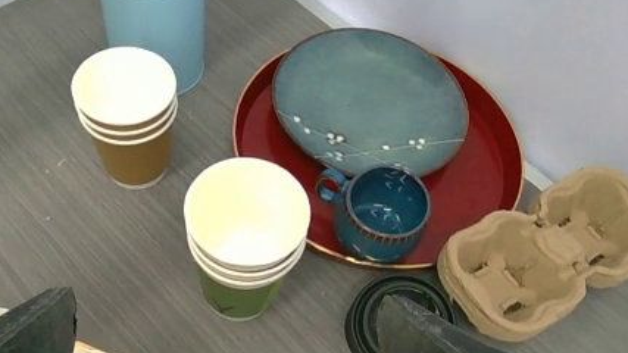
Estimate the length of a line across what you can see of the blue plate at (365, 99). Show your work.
Physical size ≈ 20.8 cm
Opposite edges: (274, 99), (465, 103)
Size in the image = √((465 - 274)² + (103 - 99)²) = 191 px
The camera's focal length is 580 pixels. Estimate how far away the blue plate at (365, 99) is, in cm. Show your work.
Distance from the camera = focal length · physical size / size in the image = 580 · 20.8 / 191 = 63.2 cm
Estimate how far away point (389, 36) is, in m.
0.656
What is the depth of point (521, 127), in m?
0.632
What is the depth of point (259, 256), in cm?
38.9
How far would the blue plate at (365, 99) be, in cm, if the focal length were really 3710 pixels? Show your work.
Distance from the camera = focal length · physical size / size in the image = 3710 · 20.8 / 191 = 404.0 cm
